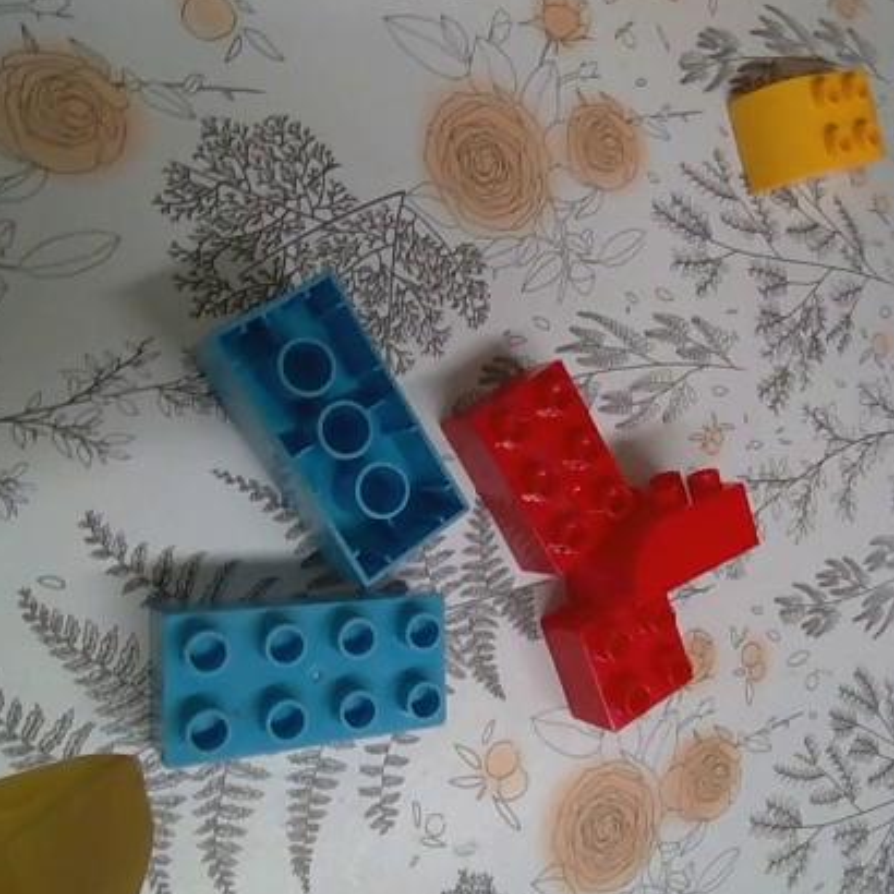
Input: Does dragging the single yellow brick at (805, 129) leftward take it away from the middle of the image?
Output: no
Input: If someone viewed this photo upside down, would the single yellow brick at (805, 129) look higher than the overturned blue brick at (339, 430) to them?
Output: no
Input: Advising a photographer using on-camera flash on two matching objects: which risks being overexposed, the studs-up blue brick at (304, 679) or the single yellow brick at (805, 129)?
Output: the studs-up blue brick
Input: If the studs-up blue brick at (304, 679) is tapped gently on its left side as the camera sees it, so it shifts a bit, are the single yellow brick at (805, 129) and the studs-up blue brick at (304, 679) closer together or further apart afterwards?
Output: closer together
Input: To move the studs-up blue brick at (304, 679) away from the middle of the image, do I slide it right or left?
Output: left
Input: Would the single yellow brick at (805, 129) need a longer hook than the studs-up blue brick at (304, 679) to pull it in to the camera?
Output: yes
